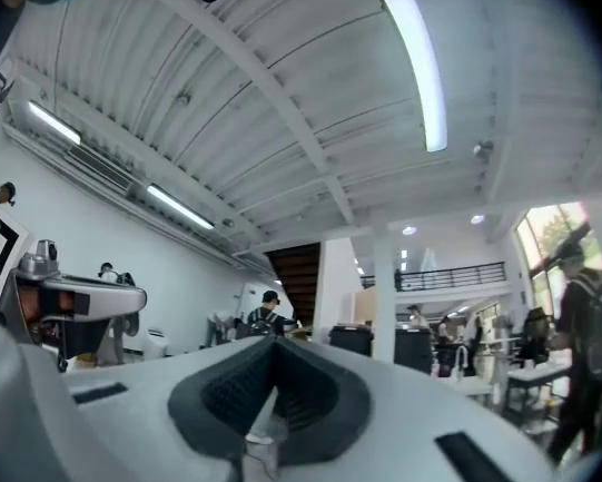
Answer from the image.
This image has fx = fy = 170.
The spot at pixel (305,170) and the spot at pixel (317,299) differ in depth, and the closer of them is the spot at pixel (305,170).
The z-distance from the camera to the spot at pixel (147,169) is 6.0 feet.
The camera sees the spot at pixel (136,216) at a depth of 7.5 feet.
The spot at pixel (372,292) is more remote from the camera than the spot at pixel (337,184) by 5.1 feet.
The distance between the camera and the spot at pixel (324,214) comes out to 8.5 feet.
